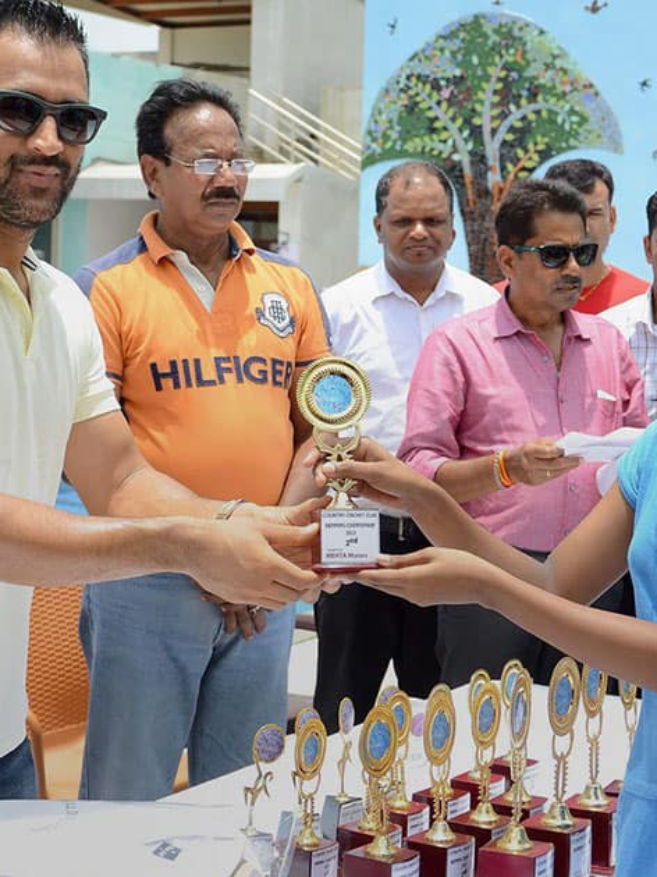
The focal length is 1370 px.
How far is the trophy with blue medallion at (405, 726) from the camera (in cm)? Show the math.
Edges: (397, 690), (410, 837)
Physical span ≈ 22.8 cm
Span in pixels = √((410 - 397)² + (837 - 690)²) = 148 px
Depth = focal length · physical span / span in pixels = 1370 · 22.8 / 148 = 211.1 cm
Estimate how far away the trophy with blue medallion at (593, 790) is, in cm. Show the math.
Edges: (591, 669), (591, 876)
Physical span ≈ 33.8 cm
Span in pixels = 876 - 669 = 207 px
Depth = focal length · physical span / span in pixels = 1370 · 33.8 / 207 = 223.7 cm
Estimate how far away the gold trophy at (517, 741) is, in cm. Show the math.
Edges: (506, 665), (523, 820)
Physical span ≈ 25.4 cm
Span in pixels = √((523 - 506)² + (820 - 665)²) = 156 px
Depth = focal length · physical span / span in pixels = 1370 · 25.4 / 156 = 223.1 cm
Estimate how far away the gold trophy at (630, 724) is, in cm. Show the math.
Edges: (627, 682), (617, 796)
Physical span ≈ 21.3 cm
Span in pixels = √((627 - 617)² + (796 - 682)²) = 114 px
Depth = focal length · physical span / span in pixels = 1370 · 21.3 / 114 = 256.0 cm
